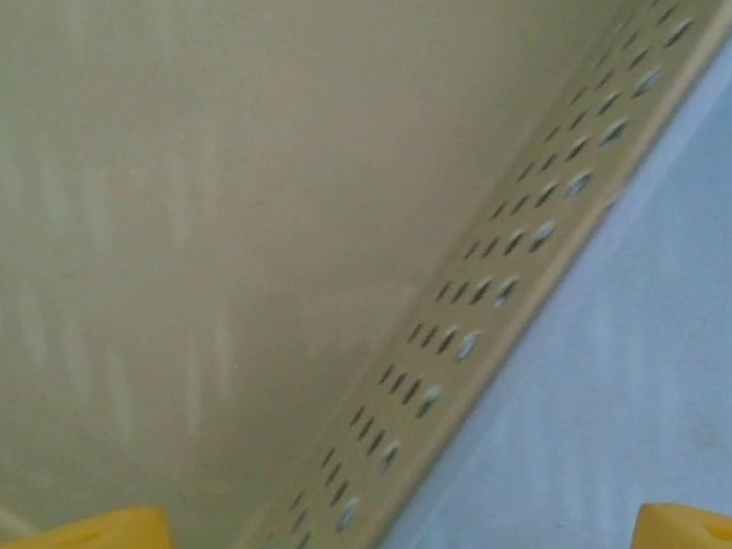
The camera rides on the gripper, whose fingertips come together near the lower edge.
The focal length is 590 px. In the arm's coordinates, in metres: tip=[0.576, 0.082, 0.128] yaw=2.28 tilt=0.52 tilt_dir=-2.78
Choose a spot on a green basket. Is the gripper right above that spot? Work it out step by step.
Green basket: pixel (433, 386)
Where the gripper would land: (380, 499)
Error right in the picture ≈ 0.016 m
Error up in the picture ≈ 0.020 m
Picture right, in the arm's axes = (cos(yaw), sin(yaw)) = (cos(2.28), sin(2.28)) = (-0.651, 0.759)
Picture up, in the arm's axes = (-sin(yaw), cos(yaw)) = (-0.759, -0.651)
Move = error right · picture right + error up · picture up = 0.016 · (-0.651, 0.759) + 0.020 · (-0.759, -0.651) = (-0.026, -0.001) m
Goal = tip + move = (0.576, 0.082) + (-0.026, -0.001) = (0.550, 0.081) m
Distance to move = √((-0.026)² + (-0.001)²) = 0.026 m
Lined up (within 0.02 m)? 0.026 ≥ 0.02, so no
